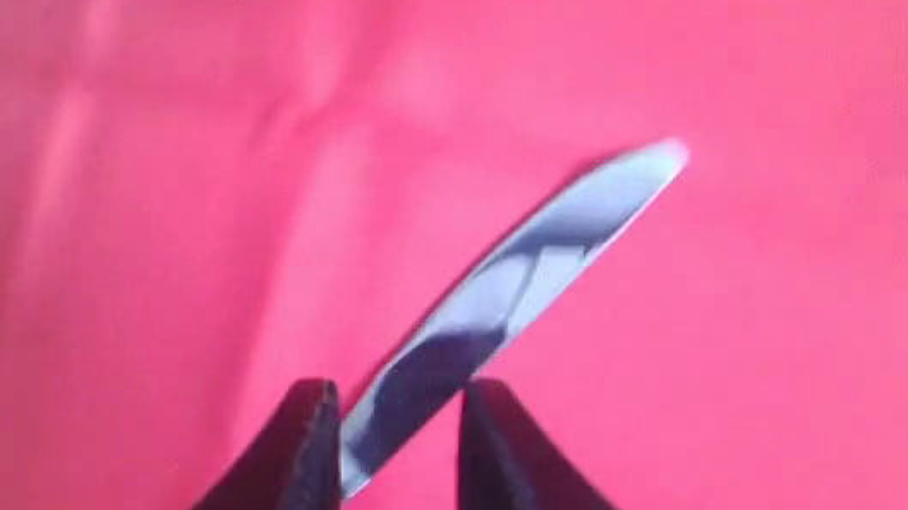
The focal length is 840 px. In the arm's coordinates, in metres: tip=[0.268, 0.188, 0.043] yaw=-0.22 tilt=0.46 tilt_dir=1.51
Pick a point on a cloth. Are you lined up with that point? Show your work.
Cloth: pixel (205, 93)
Spot straight below the gripper: (418, 394)
Error right in the image: about -0.051 m
Error up in the image: about 0.066 m
Image right, in the arm's axes = (cos(yaw), sin(yaw)) = (cos(-0.22), sin(-0.22)) = (0.976, -0.218)
Image up, in the arm's axes = (-sin(yaw), cos(yaw)) = (0.218, 0.976)
Move = error right * image right + error up * image up = -0.051 * (0.976, -0.218) + 0.066 * (0.218, 0.976) = (-0.035, 0.076) m
New position = tip + move = (0.268, 0.188) + (-0.035, 0.076) = (0.233, 0.264) m
Distance to move = sqrt((-0.035)^2 + 0.076^2) = 0.084 m
Lined up (within 0.02 m)? 0.084 >= 0.02, so no
